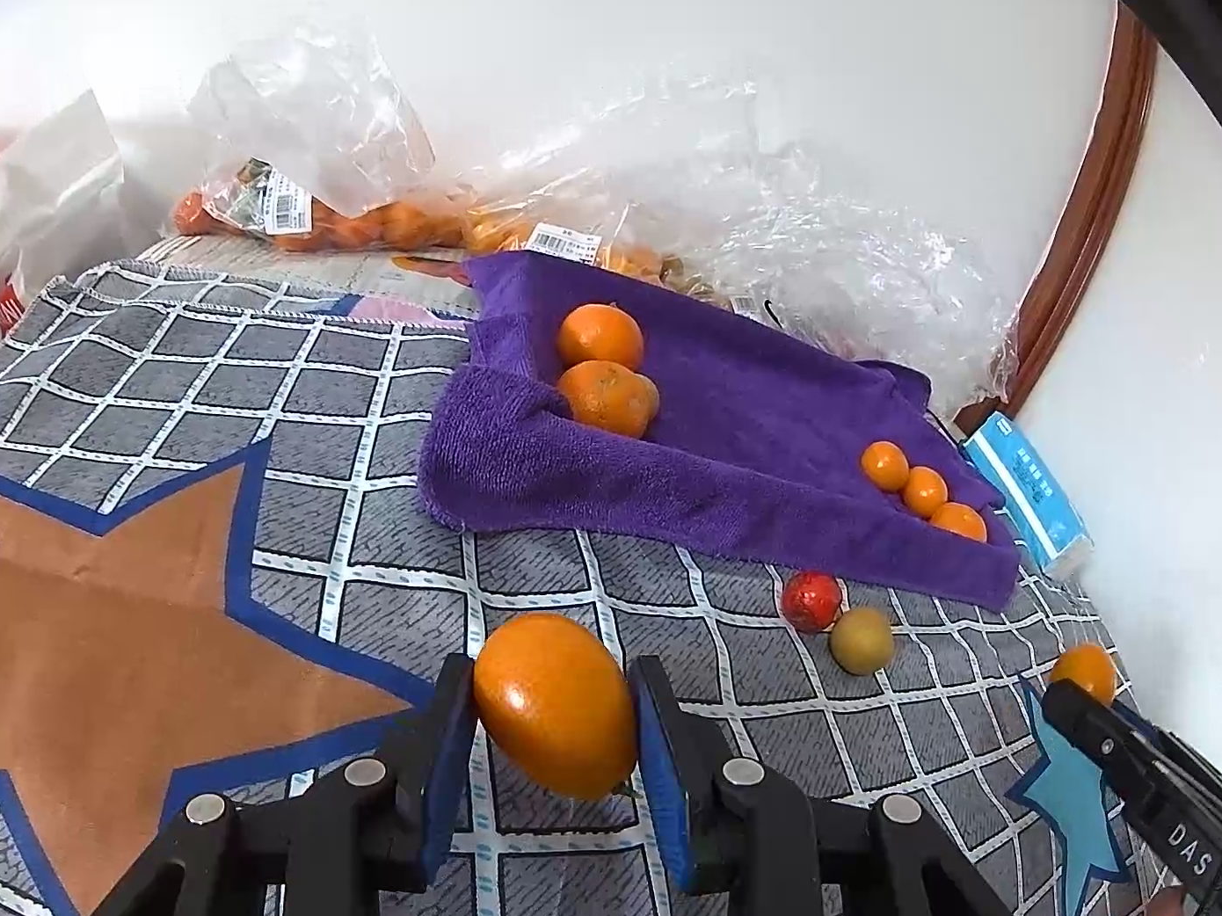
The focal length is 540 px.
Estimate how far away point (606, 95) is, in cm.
36.2
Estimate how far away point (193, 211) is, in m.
0.285
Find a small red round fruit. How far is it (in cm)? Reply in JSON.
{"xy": [812, 598], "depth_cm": 18.6}
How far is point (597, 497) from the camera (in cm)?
18.5
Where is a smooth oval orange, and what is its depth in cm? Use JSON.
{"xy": [549, 689], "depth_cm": 9.9}
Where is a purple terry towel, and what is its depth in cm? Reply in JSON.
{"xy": [768, 439], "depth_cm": 29.3}
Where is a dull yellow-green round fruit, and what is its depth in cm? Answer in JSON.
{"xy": [861, 642], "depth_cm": 17.7}
